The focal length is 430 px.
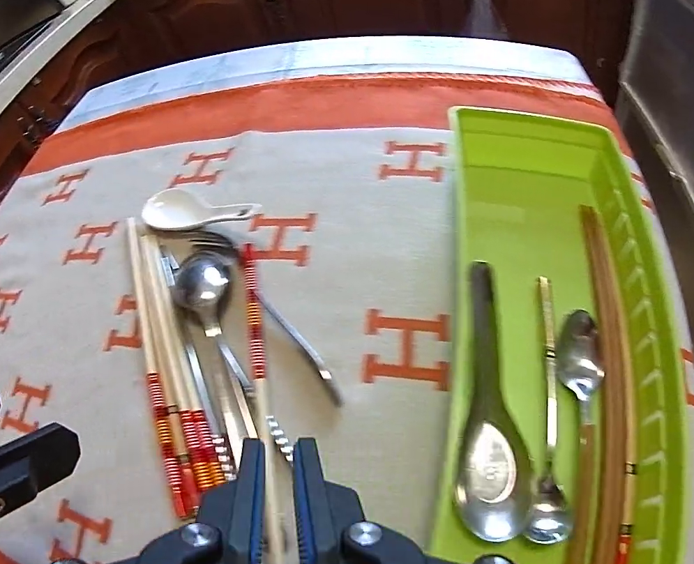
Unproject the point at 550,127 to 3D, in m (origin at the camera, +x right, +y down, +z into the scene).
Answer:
(0.143, -0.109, 0.258)

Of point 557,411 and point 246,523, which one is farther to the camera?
point 557,411

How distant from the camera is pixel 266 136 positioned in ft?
1.141

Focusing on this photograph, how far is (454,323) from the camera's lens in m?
0.232

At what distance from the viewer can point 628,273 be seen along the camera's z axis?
0.709 ft

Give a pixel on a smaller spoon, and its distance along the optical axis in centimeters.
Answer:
[581,360], 19.6 centimeters

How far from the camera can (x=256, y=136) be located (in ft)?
1.154

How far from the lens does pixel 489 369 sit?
194 millimetres

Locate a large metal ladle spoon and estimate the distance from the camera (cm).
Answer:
(491, 438), 18.5 cm

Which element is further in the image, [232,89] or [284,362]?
[232,89]

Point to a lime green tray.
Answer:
(517,151)

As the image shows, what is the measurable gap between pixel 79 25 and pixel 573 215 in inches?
33.34

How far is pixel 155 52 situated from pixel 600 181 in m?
0.977

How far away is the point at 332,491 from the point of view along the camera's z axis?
0.093 meters

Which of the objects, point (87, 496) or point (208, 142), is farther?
point (208, 142)

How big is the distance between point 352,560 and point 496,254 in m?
0.215

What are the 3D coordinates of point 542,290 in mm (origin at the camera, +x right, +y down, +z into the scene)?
(115, 2, 231)

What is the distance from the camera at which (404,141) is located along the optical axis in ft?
1.057

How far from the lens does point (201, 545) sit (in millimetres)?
66

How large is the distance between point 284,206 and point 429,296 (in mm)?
123
